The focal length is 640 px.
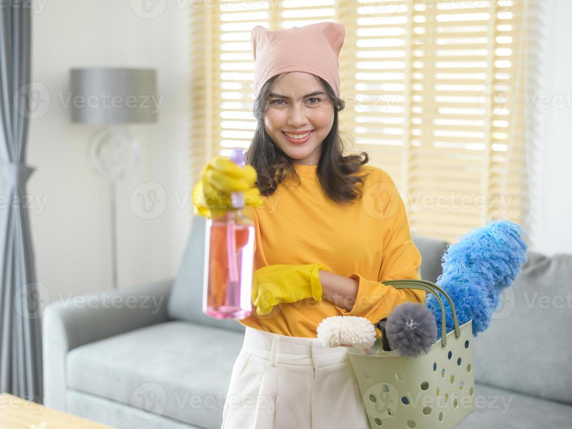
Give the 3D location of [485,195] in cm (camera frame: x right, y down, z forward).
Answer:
(84, -8, 267)

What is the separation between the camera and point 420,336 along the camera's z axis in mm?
1042

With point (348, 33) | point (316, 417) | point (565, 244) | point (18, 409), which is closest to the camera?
point (316, 417)

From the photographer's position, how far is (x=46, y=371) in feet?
9.13

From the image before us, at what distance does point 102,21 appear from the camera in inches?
136

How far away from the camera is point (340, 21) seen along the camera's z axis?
302 centimetres

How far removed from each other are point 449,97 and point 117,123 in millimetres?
1577

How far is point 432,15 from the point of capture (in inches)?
108

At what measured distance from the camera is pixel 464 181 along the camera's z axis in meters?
2.74

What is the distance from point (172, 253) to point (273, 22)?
1499 mm

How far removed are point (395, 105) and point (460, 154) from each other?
383 mm

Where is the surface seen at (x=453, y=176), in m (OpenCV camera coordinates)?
(0.72, -0.16, 2.75)

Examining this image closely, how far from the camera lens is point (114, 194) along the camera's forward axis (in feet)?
11.5

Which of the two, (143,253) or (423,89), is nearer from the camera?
(423,89)

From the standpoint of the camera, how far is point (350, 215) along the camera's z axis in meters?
1.30

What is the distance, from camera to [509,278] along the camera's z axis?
1.39m

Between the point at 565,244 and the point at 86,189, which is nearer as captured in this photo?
the point at 565,244

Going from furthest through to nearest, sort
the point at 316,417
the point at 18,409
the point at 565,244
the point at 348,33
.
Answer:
the point at 348,33, the point at 565,244, the point at 18,409, the point at 316,417

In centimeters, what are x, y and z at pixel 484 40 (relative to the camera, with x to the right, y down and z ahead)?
(82, -72, 264)

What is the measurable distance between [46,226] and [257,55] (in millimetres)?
2268

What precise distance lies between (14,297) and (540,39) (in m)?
2.55

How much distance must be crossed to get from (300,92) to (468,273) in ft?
1.73

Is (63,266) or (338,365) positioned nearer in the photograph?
(338,365)
